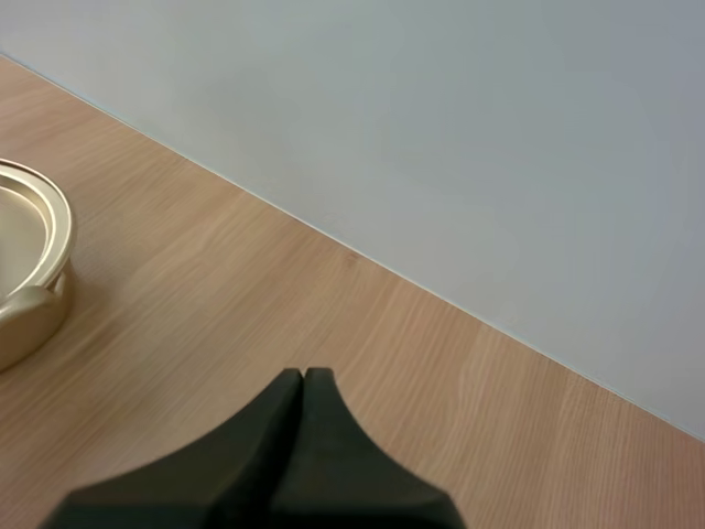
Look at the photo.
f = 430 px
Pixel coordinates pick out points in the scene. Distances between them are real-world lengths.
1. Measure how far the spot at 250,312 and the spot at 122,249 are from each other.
approximately 12.6 cm
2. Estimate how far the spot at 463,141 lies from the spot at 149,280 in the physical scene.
approximately 26.4 cm
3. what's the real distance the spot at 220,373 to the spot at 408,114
approximately 22.4 cm
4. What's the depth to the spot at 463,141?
approximately 27.9 cm
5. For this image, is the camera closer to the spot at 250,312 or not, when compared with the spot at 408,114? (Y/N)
N
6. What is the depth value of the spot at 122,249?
approximately 36.1 cm
